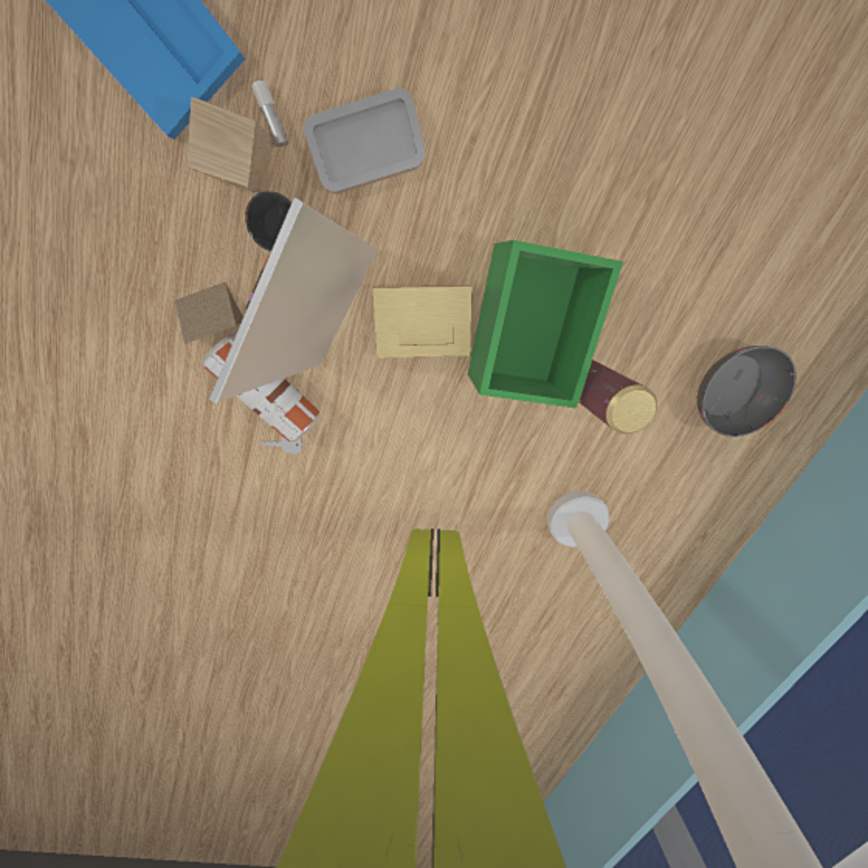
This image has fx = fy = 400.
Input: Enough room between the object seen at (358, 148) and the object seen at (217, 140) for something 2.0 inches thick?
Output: no
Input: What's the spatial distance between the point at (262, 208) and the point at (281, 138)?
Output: 2.6 inches
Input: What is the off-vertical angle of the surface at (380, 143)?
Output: 90°
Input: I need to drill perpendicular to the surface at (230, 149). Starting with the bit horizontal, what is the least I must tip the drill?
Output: 90°
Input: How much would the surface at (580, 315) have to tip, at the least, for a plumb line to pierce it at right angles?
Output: 90°
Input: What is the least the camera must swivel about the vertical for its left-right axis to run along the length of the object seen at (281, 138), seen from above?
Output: 72°
